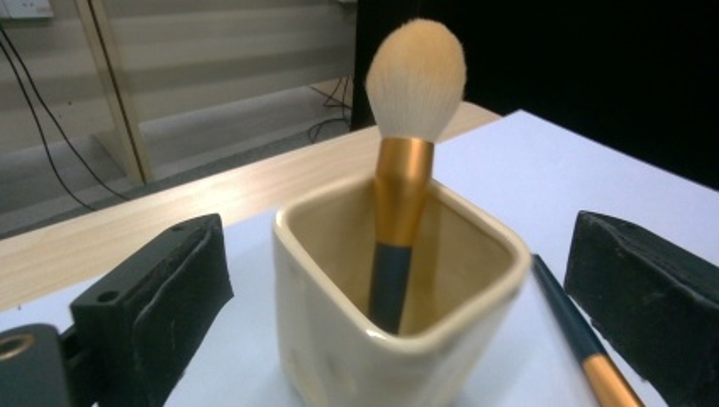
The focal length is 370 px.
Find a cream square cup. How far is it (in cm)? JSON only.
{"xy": [353, 365], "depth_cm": 11.8}
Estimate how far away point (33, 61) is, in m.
0.959
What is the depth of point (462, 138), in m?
0.458
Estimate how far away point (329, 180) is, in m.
0.392
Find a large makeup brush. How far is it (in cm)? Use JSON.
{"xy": [418, 70], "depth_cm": 14.2}
